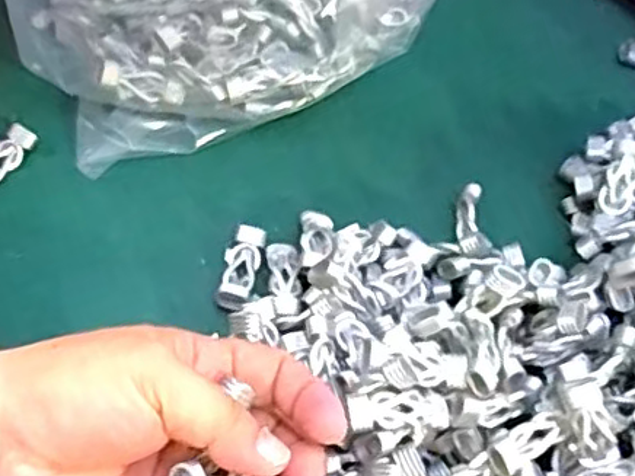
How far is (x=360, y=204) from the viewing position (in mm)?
435

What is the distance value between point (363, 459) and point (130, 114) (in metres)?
0.213

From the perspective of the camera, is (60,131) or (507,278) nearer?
(507,278)

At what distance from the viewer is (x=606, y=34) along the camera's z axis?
0.539m

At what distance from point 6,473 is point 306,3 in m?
0.297

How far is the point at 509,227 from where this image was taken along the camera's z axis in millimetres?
430

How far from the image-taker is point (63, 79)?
42.0 cm

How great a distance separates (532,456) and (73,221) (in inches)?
9.19

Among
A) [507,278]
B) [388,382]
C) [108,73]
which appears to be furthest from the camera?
[108,73]

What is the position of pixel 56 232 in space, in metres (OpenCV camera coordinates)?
(-0.127, -0.003, 0.388)

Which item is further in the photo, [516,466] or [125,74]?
[125,74]

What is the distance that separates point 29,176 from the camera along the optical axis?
0.400 meters

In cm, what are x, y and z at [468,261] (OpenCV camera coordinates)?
(6.9, 1.1, 38.9)

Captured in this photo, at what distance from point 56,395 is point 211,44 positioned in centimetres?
22.8

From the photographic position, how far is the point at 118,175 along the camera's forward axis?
1.343 feet

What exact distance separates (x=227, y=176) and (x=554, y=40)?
0.780 ft

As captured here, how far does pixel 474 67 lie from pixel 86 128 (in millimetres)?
228

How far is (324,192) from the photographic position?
43.0cm

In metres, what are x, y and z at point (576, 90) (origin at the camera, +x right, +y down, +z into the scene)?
(0.151, -0.086, 0.504)

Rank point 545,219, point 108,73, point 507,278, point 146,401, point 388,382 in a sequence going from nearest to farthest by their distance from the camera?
point 146,401 < point 388,382 < point 507,278 < point 108,73 < point 545,219

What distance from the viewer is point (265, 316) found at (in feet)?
1.149

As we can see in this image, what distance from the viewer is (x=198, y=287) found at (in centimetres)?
37.9

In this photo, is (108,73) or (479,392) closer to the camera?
(479,392)
